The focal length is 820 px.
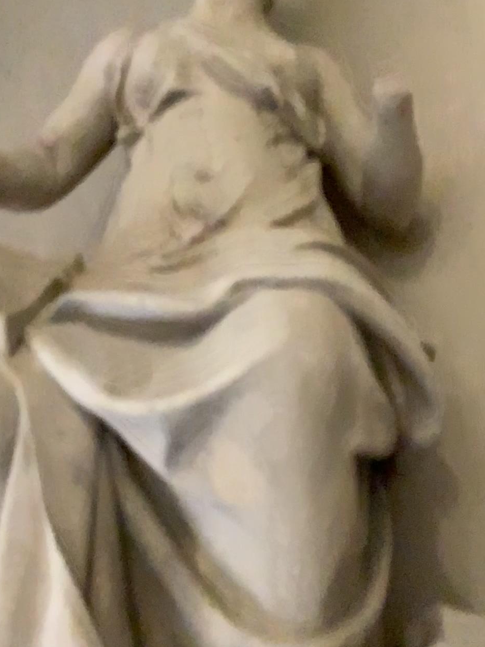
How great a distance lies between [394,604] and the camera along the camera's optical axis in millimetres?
2148

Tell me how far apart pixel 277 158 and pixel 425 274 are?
2.28 feet

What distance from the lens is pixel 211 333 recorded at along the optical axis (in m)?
1.51

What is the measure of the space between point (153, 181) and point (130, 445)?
3.38 ft

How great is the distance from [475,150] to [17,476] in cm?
191

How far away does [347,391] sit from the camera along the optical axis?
1439 mm

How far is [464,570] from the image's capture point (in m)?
2.31

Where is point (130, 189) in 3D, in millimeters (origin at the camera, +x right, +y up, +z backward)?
(-318, 380, -2328)

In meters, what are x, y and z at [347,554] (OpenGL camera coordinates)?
(0.19, -0.42, -1.49)

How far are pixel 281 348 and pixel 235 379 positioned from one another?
0.09 meters

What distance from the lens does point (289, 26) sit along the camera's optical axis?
3.27m

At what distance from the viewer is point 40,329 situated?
1648 mm

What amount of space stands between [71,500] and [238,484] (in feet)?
1.01

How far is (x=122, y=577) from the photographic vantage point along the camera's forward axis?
153cm

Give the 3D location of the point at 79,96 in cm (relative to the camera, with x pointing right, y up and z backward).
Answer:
(-50, 70, -253)

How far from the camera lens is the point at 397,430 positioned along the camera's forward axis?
1.63m

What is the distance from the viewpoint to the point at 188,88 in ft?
7.71

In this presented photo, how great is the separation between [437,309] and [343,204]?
0.47 m
